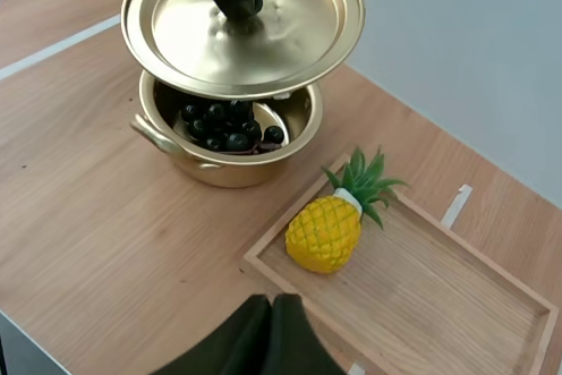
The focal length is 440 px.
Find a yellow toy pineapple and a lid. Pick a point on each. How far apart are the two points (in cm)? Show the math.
Yellow toy pineapple: at (324, 233), depth ~ 35.3 cm
Lid: at (277, 52), depth ~ 30.3 cm
Difference across the image ~ 13.4 cm
Depth difference = 35.3 - 30.3 = 5.0 cm
Straight-line distance = sqrt(difference across the image**2 + depth difference**2) = sqrt(13.4**2 + 5.0**2) = 14.3 cm
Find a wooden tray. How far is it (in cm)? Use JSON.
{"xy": [448, 331], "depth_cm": 39.6}
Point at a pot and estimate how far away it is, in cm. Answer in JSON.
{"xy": [299, 112], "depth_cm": 44.8}
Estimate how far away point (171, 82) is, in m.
0.286
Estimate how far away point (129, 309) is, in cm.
34.8
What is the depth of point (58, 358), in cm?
31.8
